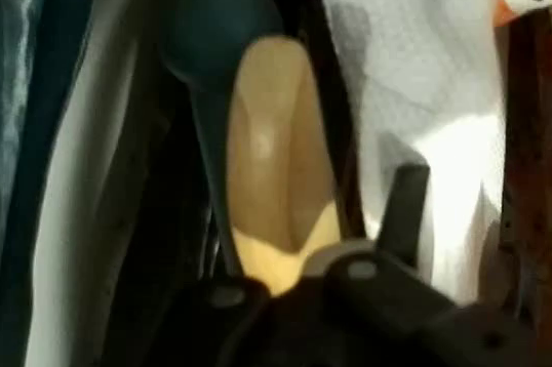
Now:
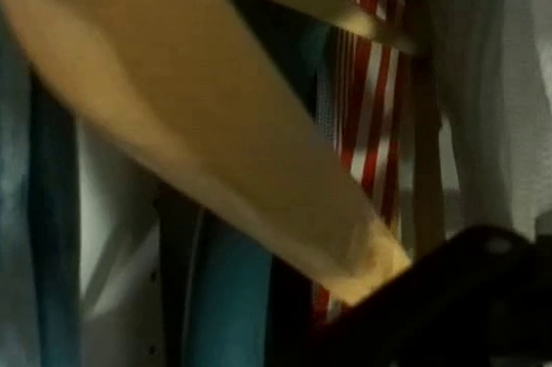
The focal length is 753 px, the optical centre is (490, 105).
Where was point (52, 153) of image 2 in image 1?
out of view
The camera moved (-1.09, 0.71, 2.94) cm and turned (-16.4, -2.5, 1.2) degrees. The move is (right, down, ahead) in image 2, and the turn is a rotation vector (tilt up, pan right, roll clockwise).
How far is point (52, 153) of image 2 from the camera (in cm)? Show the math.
In image 1: out of view, so can't triangulate
Estimated depth ≈ 16.3 cm
